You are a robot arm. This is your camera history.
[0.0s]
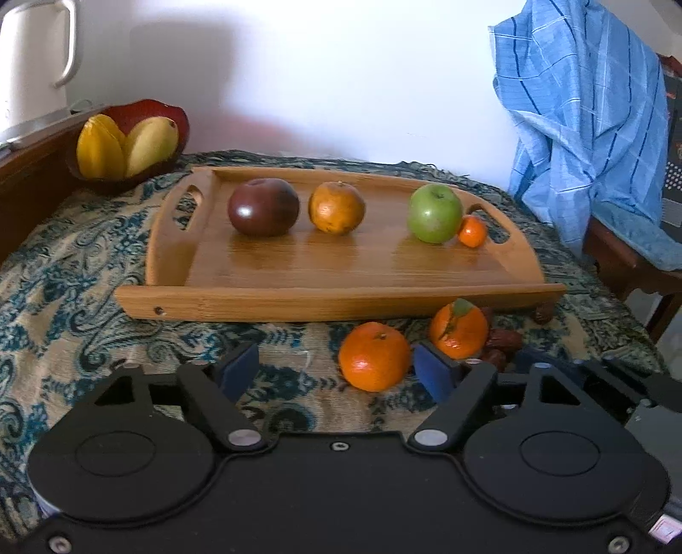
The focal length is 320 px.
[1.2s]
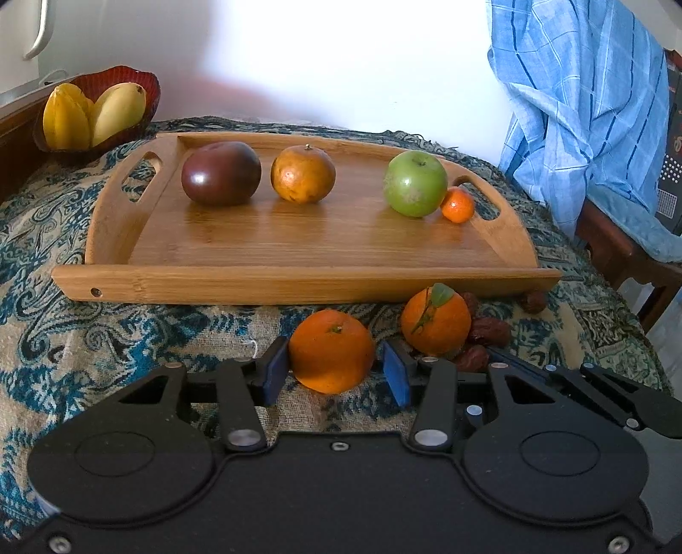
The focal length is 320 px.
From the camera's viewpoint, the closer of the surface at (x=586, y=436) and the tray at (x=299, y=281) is the surface at (x=586, y=436).
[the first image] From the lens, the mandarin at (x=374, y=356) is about 16.8cm away.
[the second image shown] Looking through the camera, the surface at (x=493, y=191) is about 30.8cm away.
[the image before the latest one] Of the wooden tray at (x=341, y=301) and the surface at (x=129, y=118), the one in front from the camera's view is the wooden tray at (x=341, y=301).
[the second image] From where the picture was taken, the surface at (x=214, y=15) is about 43.2cm away.
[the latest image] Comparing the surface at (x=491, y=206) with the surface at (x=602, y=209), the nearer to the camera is the surface at (x=491, y=206).
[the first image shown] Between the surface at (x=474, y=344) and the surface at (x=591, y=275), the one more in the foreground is the surface at (x=474, y=344).
